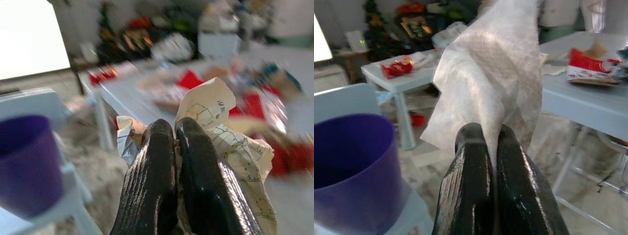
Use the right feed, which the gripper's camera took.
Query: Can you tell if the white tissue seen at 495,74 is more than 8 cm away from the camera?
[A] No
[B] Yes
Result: B
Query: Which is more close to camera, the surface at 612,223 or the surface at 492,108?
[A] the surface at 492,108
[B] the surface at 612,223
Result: A
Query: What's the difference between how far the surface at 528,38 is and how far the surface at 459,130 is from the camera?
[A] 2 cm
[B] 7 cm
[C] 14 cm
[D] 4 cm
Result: D
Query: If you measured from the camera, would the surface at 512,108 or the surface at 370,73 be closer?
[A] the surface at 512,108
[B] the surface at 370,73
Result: A
